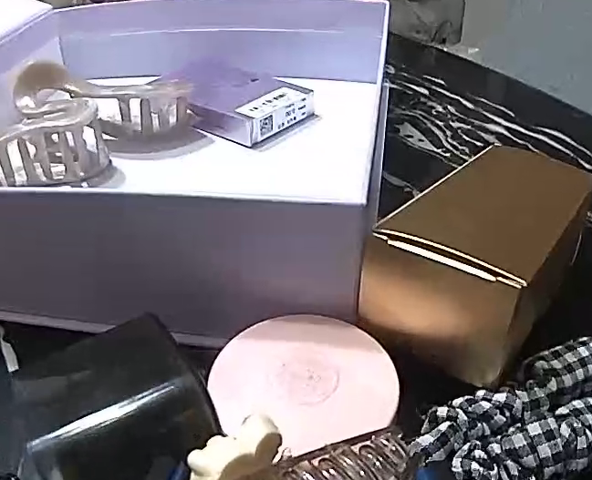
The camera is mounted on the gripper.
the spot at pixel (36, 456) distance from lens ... 106 mm
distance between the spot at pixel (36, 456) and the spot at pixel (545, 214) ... 157 mm
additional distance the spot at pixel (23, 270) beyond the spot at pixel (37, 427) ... 61 mm
